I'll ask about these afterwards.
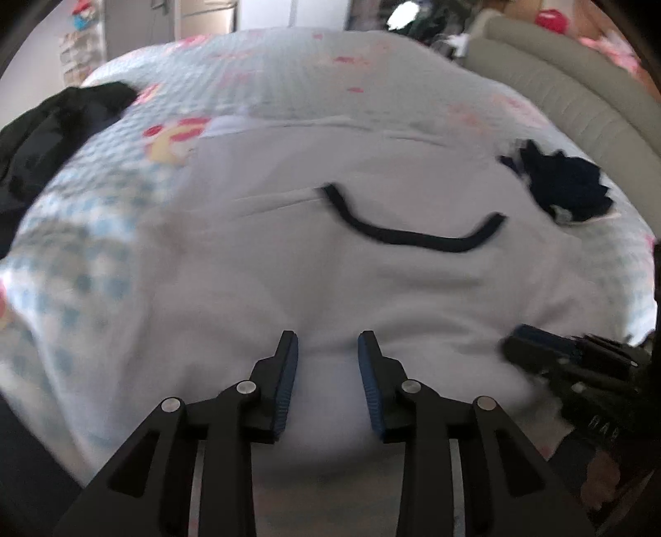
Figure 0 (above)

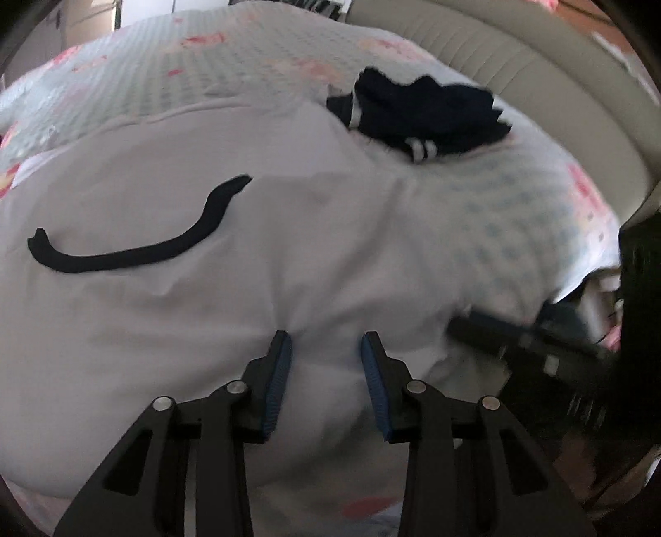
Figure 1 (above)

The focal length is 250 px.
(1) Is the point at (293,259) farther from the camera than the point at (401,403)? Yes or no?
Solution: Yes
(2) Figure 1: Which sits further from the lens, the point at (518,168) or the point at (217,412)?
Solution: The point at (518,168)
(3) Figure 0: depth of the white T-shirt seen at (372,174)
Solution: 0.207m
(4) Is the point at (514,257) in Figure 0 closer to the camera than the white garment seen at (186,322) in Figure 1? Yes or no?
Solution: No
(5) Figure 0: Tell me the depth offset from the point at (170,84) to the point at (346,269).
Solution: -0.230m
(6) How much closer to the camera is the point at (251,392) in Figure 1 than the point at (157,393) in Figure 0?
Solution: 0.022m
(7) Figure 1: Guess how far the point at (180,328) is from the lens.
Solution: 0.104m
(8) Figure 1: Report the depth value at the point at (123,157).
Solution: 0.151m
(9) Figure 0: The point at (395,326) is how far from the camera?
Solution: 0.131m
